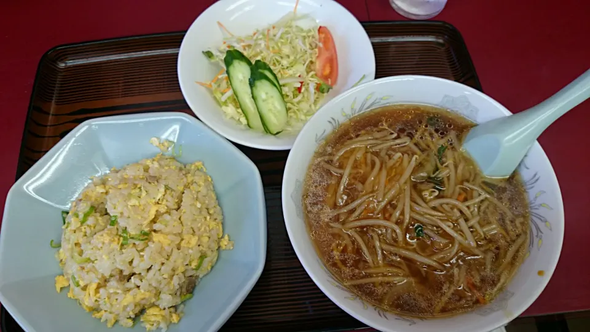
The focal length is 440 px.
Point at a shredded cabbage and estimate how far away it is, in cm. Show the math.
Position in the image: (284, 64)
Edges: (211, 60), (314, 65)
Apparent span = sqrt((314 - 211)^2 + (65 - 60)^2) = 103 px
Real span ≈ 9.1 cm
Distance from the camera = focal length * real span / apparent span = 440 * 9.1 / 103 = 38.9 cm
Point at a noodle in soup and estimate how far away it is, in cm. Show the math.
Position in the image: (413, 213)
Edges: (321, 145), (507, 281)
Apparent span = sqrt((507 - 321)^2 + (281 - 145)^2) = 230 px
Real span ≈ 14.8 cm
Distance from the camera = focal length * real span / apparent span = 440 * 14.8 / 230 = 28.3 cm
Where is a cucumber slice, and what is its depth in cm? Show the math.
Position in the image: (243, 86)
Edges: (231, 50), (255, 130)
Apparent span = sqrt((255 - 231)^2 + (130 - 50)^2) = 84 px
Real span ≈ 6.7 cm
Distance from the camera = focal length * real span / apparent span = 440 * 6.7 / 84 = 35.1 cm
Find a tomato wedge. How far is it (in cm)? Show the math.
Position in the image: (327, 58)
Edges: (324, 26), (329, 85)
Apparent span = sqrt((329 - 324)^2 + (85 - 26)^2) = 59 px
Real span ≈ 5.2 cm
Distance from the camera = focal length * real span / apparent span = 440 * 5.2 / 59 = 38.8 cm
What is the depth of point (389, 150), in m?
0.299
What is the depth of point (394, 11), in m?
0.423
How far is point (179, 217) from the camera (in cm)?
31.7
